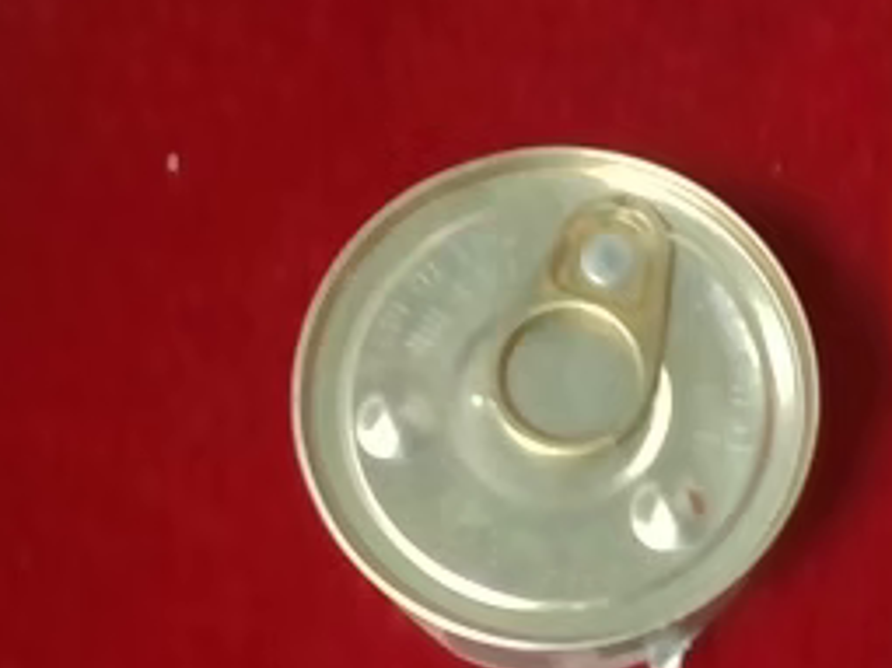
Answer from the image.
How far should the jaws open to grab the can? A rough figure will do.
~0.07 m.

